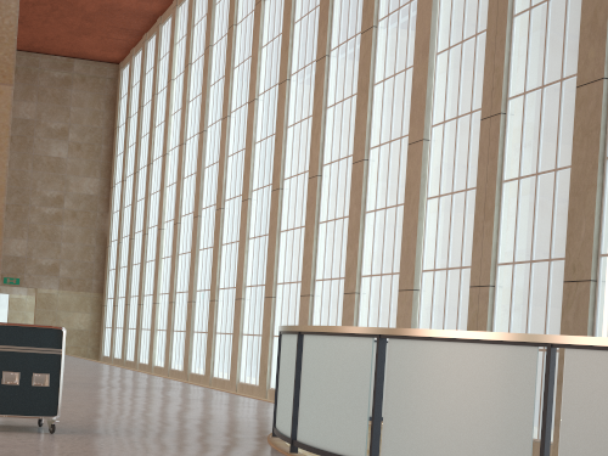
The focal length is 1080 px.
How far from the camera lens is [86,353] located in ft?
204

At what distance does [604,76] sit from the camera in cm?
1945

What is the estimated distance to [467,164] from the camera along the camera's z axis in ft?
78.1

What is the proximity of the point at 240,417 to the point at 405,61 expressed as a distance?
35.7 feet

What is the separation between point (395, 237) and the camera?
26.8 meters

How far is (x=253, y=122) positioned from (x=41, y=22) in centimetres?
2287

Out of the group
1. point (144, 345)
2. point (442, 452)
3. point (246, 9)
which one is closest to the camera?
point (442, 452)

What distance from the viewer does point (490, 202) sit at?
22.5 m

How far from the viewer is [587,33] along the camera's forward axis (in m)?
20.0

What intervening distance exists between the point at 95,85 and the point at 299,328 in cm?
5163

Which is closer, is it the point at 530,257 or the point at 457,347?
the point at 457,347

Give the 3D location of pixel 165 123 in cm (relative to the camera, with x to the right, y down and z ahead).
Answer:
(-654, -492, 5113)

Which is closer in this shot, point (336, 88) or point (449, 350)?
point (449, 350)

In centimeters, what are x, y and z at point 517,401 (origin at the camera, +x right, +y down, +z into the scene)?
(210, 173, 1077)

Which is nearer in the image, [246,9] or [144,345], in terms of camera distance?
[246,9]

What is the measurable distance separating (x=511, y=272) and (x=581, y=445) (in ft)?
38.2

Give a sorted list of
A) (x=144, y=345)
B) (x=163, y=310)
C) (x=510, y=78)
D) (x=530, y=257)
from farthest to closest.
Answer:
1. (x=144, y=345)
2. (x=163, y=310)
3. (x=510, y=78)
4. (x=530, y=257)

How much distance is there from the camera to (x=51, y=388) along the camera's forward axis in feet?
48.8

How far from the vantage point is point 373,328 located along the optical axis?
1251 centimetres

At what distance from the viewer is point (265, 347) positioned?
1364 inches

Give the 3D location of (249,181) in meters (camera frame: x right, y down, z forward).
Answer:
(-1.91, -1.60, 37.95)

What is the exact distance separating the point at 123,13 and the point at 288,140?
2259 cm

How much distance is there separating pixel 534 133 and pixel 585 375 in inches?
465
